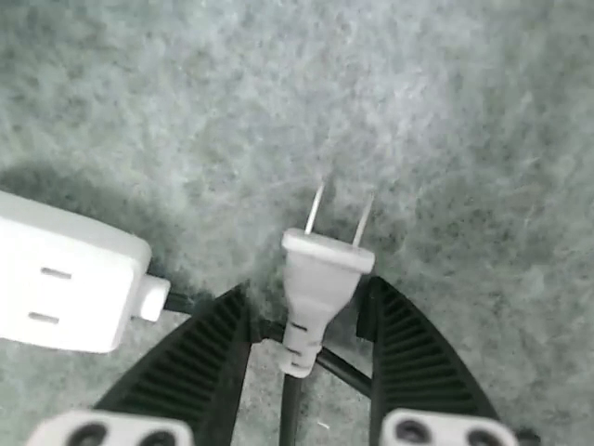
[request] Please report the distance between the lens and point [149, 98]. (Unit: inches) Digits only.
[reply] 4.3
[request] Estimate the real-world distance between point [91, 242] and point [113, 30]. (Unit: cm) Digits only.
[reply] 5.4
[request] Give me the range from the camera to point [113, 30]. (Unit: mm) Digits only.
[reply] 106
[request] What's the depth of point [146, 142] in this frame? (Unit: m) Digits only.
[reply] 0.112
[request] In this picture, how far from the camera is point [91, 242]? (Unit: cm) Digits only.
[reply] 10.4
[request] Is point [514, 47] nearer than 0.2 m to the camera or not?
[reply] Yes.
